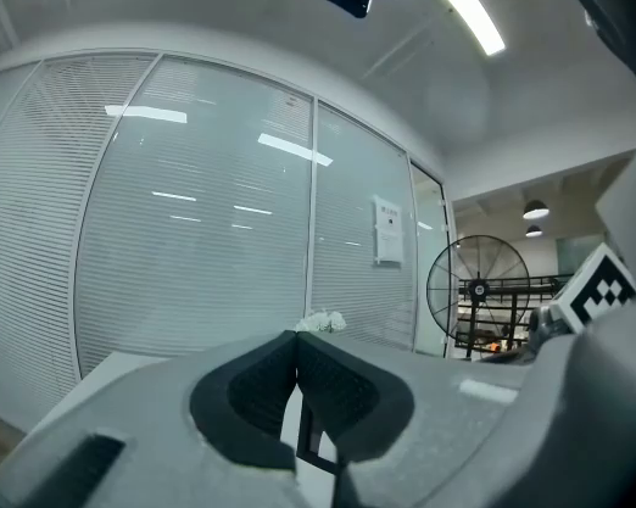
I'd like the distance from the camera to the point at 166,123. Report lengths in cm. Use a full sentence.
The point at 166,123 sits 57.8 cm from the camera.
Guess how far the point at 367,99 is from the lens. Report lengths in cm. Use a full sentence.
From where the picture was taken, the point at 367,99 is about 145.5 cm away.
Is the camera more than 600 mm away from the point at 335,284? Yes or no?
Yes.
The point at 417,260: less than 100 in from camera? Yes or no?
Yes.
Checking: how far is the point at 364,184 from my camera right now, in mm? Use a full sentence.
The distance from the camera to the point at 364,184 is 1261 mm.
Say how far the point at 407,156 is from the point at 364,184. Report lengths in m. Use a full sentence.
The point at 407,156 and the point at 364,184 sit about 0.864 m from each other.
